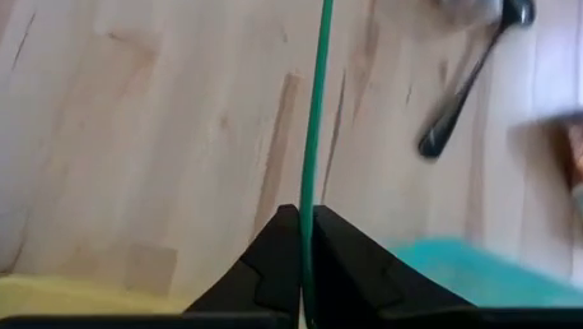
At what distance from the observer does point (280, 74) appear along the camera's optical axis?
295 mm

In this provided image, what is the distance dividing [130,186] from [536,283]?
0.32m

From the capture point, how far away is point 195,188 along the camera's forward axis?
266mm

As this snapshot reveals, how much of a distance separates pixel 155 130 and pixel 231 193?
0.06 meters

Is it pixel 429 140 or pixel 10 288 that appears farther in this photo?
pixel 429 140

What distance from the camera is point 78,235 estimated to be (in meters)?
0.24

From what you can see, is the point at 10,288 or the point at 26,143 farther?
the point at 26,143

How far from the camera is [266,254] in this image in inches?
3.00

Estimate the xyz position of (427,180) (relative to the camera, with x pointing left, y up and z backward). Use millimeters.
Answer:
(-104, -12, -323)

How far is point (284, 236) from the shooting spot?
0.09m

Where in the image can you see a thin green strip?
[316, 84]

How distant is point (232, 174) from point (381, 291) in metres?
0.22

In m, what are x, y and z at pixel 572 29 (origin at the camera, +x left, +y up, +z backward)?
(-0.263, 0.126, -0.394)

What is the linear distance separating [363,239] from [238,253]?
19.7cm

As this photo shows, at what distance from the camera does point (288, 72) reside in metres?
0.30

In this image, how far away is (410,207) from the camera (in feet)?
1.03

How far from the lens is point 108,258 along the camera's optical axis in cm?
24.5

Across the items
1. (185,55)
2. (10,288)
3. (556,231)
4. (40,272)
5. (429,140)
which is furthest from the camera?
(556,231)
